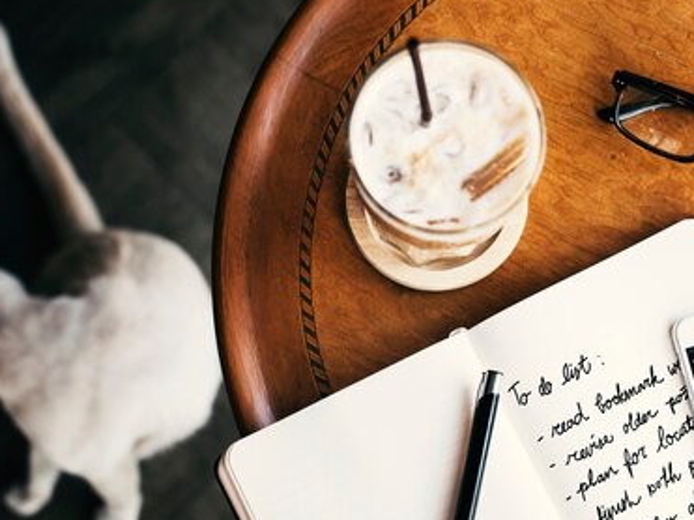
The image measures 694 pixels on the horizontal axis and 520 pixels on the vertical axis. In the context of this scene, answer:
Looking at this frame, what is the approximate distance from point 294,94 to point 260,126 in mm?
36

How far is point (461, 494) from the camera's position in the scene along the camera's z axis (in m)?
0.67

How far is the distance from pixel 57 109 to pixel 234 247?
74 cm

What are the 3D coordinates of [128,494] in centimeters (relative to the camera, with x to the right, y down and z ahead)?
(-28, 30, 122)

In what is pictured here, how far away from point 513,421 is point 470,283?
108mm

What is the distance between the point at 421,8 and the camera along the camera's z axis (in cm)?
75

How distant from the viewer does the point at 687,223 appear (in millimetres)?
705

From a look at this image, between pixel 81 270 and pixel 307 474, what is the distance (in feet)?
1.76

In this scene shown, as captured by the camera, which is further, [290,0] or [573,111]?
[290,0]

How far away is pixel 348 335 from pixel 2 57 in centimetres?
87

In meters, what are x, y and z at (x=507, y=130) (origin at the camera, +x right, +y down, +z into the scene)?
(0.11, -0.09, 0.63)

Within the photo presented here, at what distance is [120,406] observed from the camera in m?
1.10

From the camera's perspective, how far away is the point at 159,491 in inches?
49.7

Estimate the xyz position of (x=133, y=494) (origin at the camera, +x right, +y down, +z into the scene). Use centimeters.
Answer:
(-27, 30, 123)

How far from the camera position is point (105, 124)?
4.49 ft

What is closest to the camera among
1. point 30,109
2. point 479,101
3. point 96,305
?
point 479,101

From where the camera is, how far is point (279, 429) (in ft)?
2.24

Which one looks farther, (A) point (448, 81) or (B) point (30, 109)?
(B) point (30, 109)

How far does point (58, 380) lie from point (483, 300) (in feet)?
1.88

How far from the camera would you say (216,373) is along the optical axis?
114cm

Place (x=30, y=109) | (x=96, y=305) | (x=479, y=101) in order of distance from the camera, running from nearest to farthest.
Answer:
(x=479, y=101) < (x=96, y=305) < (x=30, y=109)

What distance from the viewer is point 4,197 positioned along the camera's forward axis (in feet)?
4.45

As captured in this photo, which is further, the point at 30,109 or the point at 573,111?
the point at 30,109
